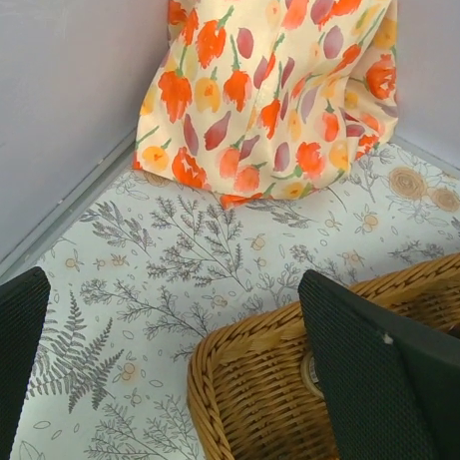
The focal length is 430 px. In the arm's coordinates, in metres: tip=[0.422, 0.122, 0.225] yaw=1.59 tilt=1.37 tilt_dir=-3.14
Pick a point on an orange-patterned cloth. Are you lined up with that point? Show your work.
Orange-patterned cloth: at (268, 106)
Spot straight below the gripper: (161, 379)
Error right in the image ~ 0.082 m
Error up in the image ~ 0.202 m
Image right, in the arm's axes = (cos(yaw), sin(yaw)) = (cos(1.59), sin(1.59)) = (-0.019, 1.000)
Image up, in the arm's axes = (-sin(yaw), cos(yaw)) = (-1.000, -0.019)
Move = error right * image right + error up * image up = 0.082 * (-0.019, 1.000) + 0.202 * (-1.000, -0.019) = (-0.204, 0.078) m
Target = tip + move = (0.422, 0.122) + (-0.204, 0.078) = (0.218, 0.200) m
Distance to move = sqrt((-0.204)**2 + 0.078**2) = 0.218 m
Lined up (within 0.02 m)? 0.218 >= 0.02, so no
